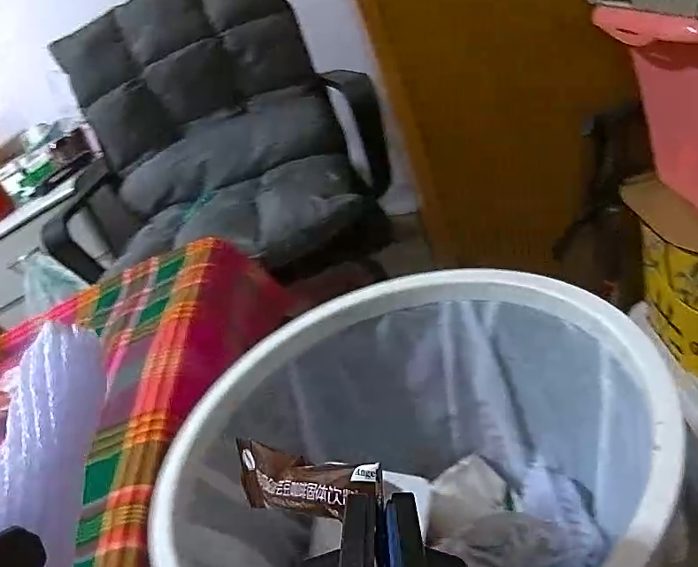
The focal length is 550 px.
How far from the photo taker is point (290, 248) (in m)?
0.518

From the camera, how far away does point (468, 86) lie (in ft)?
1.433

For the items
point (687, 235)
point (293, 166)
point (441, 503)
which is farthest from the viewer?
point (293, 166)

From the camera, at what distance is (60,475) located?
0.435ft

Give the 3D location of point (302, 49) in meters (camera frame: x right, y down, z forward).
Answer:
(-0.063, -0.318, 0.684)

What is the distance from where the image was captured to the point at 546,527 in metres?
0.162

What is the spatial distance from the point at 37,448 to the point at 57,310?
33.7 centimetres

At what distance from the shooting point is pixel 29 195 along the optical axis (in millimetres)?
795

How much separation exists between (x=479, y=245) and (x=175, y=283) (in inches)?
10.93

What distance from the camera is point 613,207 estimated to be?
0.460m

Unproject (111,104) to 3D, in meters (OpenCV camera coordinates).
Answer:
(-0.322, -0.258, 0.675)

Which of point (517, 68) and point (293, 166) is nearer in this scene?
point (517, 68)

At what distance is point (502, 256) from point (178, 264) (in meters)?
0.294

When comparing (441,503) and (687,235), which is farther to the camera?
(687,235)

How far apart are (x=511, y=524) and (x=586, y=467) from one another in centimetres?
8.1

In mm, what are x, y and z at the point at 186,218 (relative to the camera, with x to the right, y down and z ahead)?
(-199, -84, 648)

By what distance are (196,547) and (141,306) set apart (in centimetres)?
22.3

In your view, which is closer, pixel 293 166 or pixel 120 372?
pixel 120 372

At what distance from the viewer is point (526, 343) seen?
0.240m

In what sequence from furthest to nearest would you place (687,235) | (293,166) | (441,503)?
1. (293,166)
2. (687,235)
3. (441,503)

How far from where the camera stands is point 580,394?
0.725 ft

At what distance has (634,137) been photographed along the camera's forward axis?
431mm

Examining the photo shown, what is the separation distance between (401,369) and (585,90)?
326 mm
